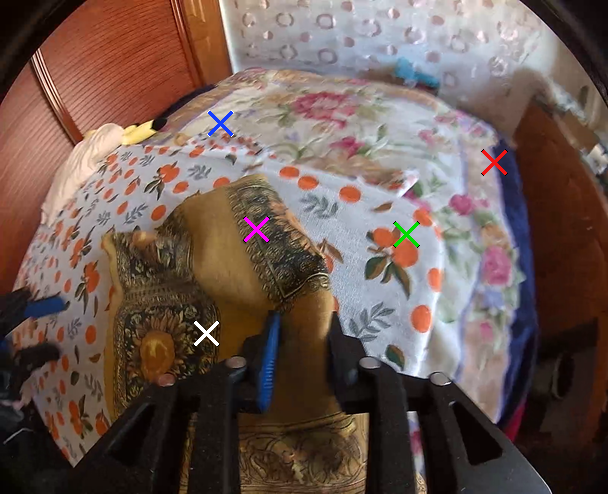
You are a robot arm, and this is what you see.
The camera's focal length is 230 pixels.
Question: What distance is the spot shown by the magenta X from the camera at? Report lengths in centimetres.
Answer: 14 centimeters

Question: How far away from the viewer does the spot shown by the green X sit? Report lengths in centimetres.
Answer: 16 centimeters

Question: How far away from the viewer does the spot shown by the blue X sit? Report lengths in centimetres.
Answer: 66 centimeters

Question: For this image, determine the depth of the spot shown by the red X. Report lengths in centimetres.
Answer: 55 centimeters

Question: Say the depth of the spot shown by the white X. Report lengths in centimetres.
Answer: 12 centimeters

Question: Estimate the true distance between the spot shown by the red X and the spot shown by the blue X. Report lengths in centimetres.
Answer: 93 centimeters

